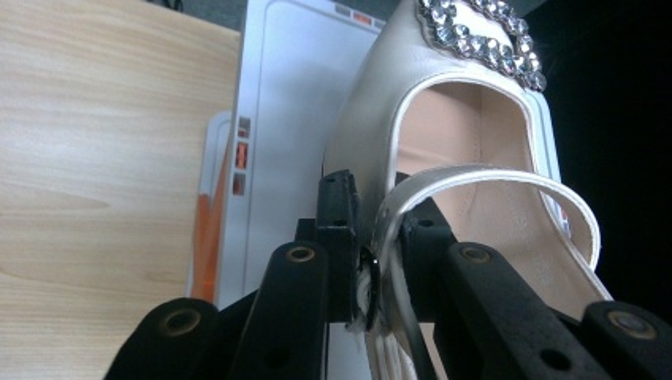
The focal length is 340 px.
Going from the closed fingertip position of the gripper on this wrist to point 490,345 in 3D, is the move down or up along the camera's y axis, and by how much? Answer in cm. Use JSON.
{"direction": "down", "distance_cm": 1.8}

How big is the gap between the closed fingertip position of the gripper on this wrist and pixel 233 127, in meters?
0.08

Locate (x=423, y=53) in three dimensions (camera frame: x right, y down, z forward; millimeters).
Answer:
(38, -58, 146)

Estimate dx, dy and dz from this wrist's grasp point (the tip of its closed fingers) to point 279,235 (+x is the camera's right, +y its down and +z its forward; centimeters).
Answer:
(-3.5, 1.3, 3.9)

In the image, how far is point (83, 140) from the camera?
274 millimetres

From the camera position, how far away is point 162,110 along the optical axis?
1.005ft

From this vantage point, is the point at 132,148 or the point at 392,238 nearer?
the point at 392,238

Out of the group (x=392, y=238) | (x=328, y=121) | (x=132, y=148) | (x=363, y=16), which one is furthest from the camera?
(x=132, y=148)

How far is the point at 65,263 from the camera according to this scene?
25.1 centimetres

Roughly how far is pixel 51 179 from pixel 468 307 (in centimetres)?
31.1

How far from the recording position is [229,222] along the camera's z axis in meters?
0.14

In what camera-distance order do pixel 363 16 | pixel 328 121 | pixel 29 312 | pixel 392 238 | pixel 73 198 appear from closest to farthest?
pixel 392 238 → pixel 328 121 → pixel 363 16 → pixel 29 312 → pixel 73 198

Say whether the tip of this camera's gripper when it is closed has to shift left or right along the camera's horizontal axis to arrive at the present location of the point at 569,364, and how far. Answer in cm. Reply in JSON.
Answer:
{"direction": "right", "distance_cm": 2.2}

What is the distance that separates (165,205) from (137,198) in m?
0.02

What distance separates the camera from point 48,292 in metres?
0.24

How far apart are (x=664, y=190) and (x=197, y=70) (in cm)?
77.0

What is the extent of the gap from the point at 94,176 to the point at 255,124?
0.637 feet

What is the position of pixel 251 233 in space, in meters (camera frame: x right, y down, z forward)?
(-0.035, 0.019, 0.145)

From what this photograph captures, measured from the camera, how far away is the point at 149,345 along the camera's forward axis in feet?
0.17

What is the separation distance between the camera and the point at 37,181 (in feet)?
0.83

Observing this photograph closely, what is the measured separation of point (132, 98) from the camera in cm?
29.7

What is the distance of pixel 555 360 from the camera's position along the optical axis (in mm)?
50

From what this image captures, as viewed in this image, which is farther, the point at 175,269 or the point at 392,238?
the point at 175,269

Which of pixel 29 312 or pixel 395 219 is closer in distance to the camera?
pixel 395 219

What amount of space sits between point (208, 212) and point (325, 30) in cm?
16.9

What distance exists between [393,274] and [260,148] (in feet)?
0.31

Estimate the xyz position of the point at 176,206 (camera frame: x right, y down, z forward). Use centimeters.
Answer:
(-13.6, 1.5, 29.4)
